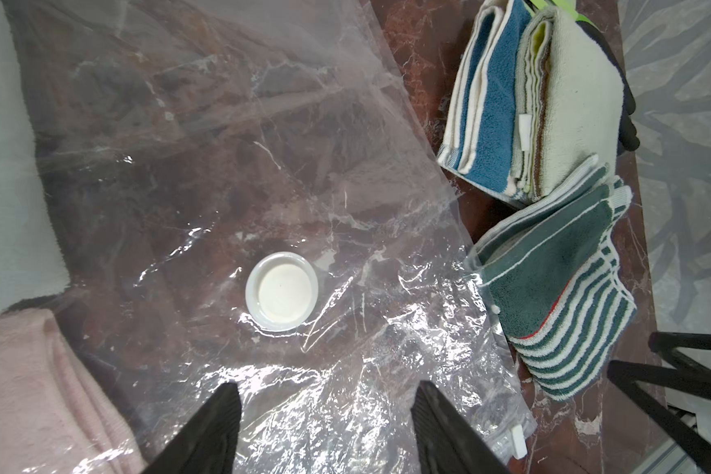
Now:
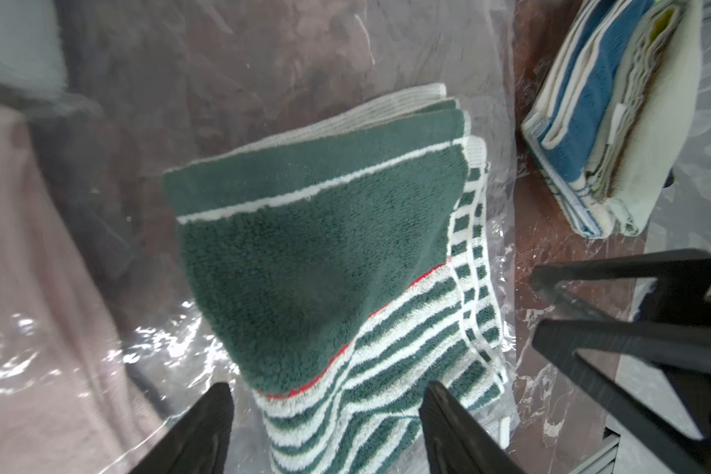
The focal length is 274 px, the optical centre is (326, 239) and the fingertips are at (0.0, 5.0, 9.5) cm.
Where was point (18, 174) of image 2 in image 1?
[51, 351]
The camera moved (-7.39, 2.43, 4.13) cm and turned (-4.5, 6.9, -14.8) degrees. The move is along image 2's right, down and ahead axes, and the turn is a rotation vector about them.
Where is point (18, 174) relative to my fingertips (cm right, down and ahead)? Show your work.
Same point in image 1: (51, 351)
Lens distortion: small, but non-square pixels can throw off triangulation
Depth by eye: about 9.5 cm
Right of the camera: about -10.7 cm
Down from the camera: about -2.1 cm
Offset = (right, down, depth) - fingertips = (-10.7, -2.1, 9.5) - (0.0, 5.0, 9.5) = (-10.7, -7.1, 0.0) cm
Between the fingers? no
